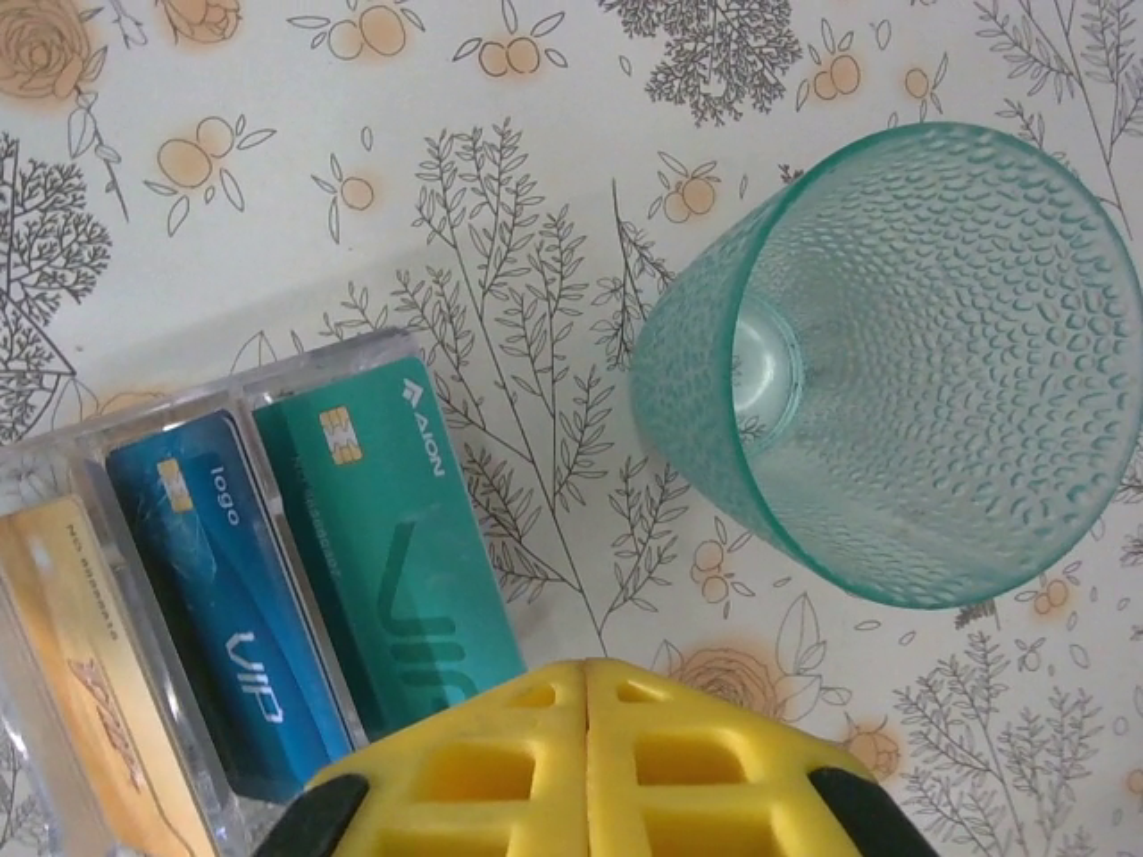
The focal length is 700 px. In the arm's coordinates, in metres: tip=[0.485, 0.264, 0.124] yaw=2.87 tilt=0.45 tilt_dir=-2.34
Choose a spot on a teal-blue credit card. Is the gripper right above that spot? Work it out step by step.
Teal-blue credit card: at (367, 472)
Going straight down, the gripper lands at: (497, 539)
Offset right in the image ≈ -0.031 m
Offset up in the image ≈ 0.026 m
Image right, in the arm's axes = (cos(yaw), sin(yaw)) = (cos(2.87), sin(2.87)) = (-0.963, 0.268)
Image up, in the arm's axes = (-sin(yaw), cos(yaw)) = (-0.268, -0.963)
Move = offset right * image right + offset up * image up = -0.031 * (-0.963, 0.268) + 0.026 * (-0.268, -0.963) = (0.023, -0.033) m
Goal = tip + move = (0.485, 0.264) + (0.023, -0.033) = (0.508, 0.231) m
Length of the move = sqrt(0.023^2 + (-0.033)^2) = 0.040 m
Lined up (within 0.02 m)? 0.040 >= 0.02, so no
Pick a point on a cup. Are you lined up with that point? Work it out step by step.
Cup: at (890, 374)
Going straight down, the gripper lands at: (497, 539)
Offset right in the image ≈ 0.093 m
Offset up in the image ≈ 0.043 m
Image right, in the arm's axes = (cos(yaw), sin(yaw)) = (cos(2.87), sin(2.87)) = (-0.963, 0.268)
Image up, in the arm's axes = (-sin(yaw), cos(yaw)) = (-0.268, -0.963)
Move = offset right * image right + offset up * image up = 0.093 * (-0.963, 0.268) + 0.043 * (-0.268, -0.963) = (-0.101, -0.016) m
Goal = tip + move = (0.485, 0.264) + (-0.101, -0.016) = (0.384, 0.248) m
Length of the move = sqrt((-0.101)^2 + (-0.016)^2) = 0.102 m
Lined up (within 0.02 m)? 0.102 >= 0.02, so no
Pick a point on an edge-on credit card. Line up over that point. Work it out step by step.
Edge-on credit card: at (188, 495)
Going straight down, the gripper lands at: (497, 539)
Offset right in the image ≈ -0.067 m
Offset up in the image ≈ 0.022 m
Image right, in the arm's axes = (cos(yaw), sin(yaw)) = (cos(2.87), sin(2.87)) = (-0.963, 0.268)
Image up, in the arm's axes = (-sin(yaw), cos(yaw)) = (-0.268, -0.963)
Move = offset right * image right + offset up * image up = -0.067 * (-0.963, 0.268) + 0.022 * (-0.268, -0.963) = (0.059, -0.039) m
Goal = tip + move = (0.485, 0.264) + (0.059, -0.039) = (0.544, 0.225) m
Length of the move = sqrt(0.059^2 + (-0.039)^2) = 0.071 m
Lined up to begin with (within 0.02 m)? 0.071 >= 0.02, so no
